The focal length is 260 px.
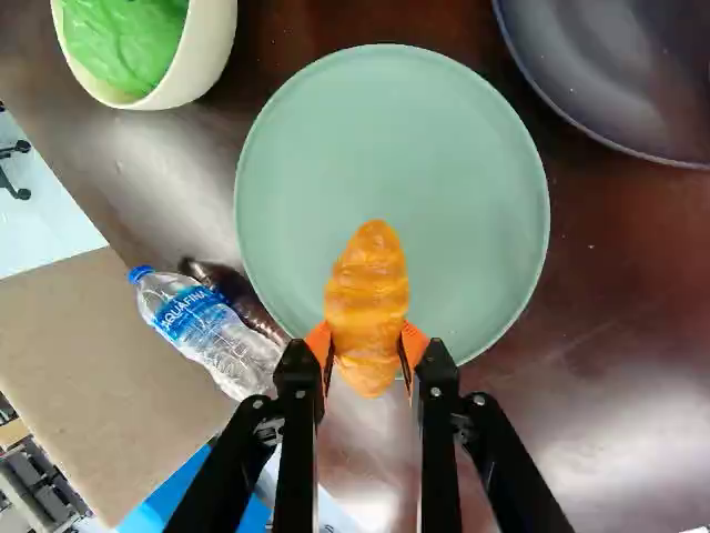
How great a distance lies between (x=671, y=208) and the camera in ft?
0.518

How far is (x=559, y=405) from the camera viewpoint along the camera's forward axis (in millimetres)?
218

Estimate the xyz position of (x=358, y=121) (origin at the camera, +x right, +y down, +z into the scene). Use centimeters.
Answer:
(-0.5, -11.5, 19.7)

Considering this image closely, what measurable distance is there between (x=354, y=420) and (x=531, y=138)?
0.308 meters

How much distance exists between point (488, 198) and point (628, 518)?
0.310 meters

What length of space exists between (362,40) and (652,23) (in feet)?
0.559

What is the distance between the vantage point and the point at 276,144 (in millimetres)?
222

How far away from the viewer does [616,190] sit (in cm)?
16.5

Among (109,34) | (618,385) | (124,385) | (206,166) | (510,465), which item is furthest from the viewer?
(124,385)

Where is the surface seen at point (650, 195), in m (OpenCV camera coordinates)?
(0.176, -0.050, 0.160)

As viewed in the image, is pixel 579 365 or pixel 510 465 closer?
pixel 510 465

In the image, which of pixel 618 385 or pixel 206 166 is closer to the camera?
pixel 618 385

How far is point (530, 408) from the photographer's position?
227mm

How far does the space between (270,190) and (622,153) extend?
25.7cm

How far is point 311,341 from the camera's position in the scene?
0.169 metres

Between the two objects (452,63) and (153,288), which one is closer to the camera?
(452,63)

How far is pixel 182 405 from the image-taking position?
55.2cm

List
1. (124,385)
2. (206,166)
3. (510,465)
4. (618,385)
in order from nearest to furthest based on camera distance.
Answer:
(510,465), (618,385), (206,166), (124,385)

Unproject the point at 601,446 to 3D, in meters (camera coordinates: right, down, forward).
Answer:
(0.196, 0.141, 0.215)

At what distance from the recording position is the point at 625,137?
145 mm

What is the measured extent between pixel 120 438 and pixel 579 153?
0.763 meters

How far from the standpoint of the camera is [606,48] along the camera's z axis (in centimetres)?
14.1

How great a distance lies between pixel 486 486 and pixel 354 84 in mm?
241
